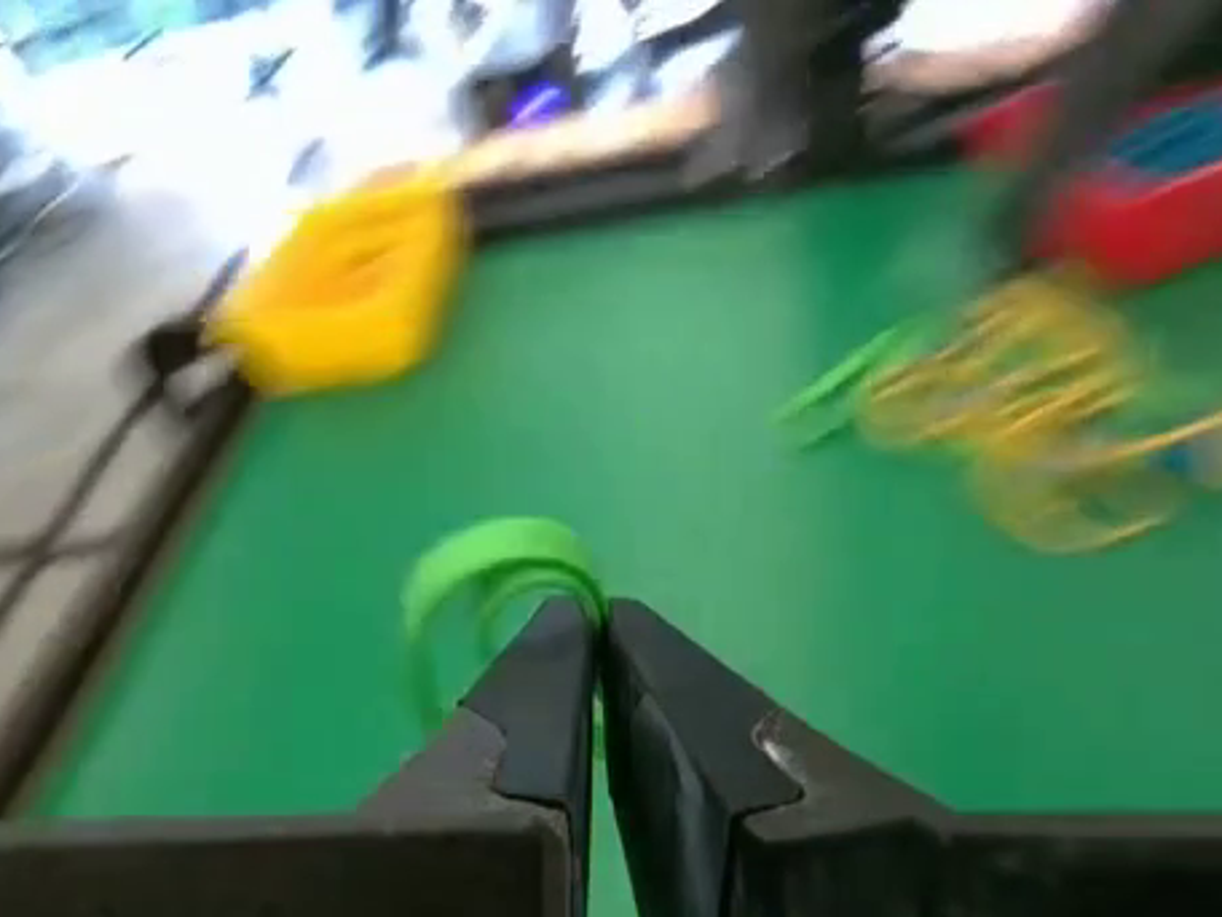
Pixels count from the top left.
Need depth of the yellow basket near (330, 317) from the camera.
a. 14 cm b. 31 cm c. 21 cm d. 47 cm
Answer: d
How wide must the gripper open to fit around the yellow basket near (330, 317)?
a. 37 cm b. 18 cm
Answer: b
